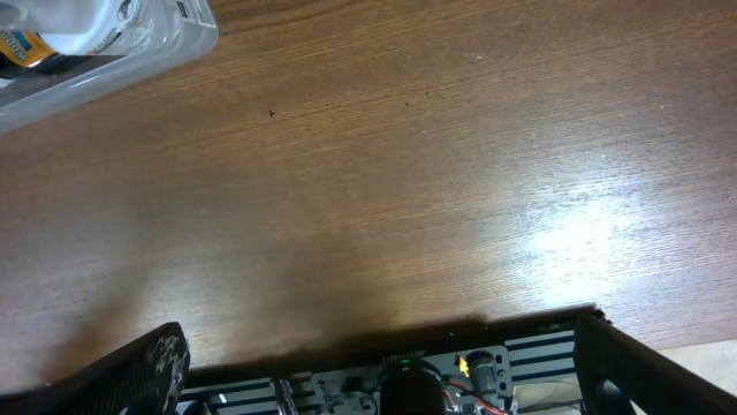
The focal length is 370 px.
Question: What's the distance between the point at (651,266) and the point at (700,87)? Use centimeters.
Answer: 16.2

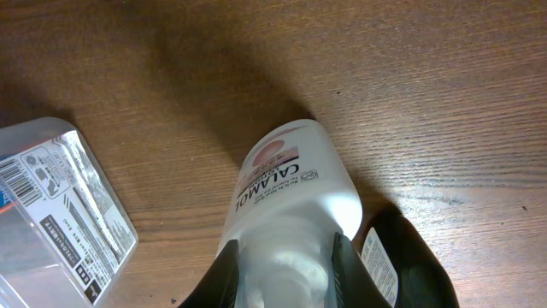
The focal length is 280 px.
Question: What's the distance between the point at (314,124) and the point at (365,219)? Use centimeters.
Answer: 8.8

